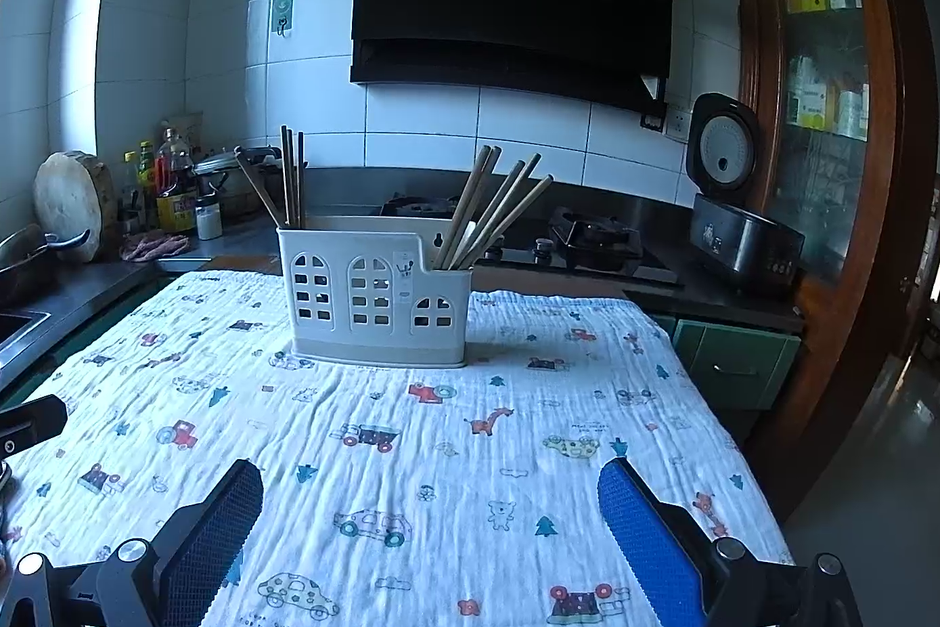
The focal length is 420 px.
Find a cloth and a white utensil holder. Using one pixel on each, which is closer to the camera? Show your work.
Cloth: at (155, 244), depth: about 79.5 cm
White utensil holder: at (366, 296), depth: about 40.2 cm
Depths: 40.2 < 79.5
Answer: white utensil holder
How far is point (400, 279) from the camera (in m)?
0.39
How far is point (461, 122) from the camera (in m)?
1.08
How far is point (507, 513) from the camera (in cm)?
27.6
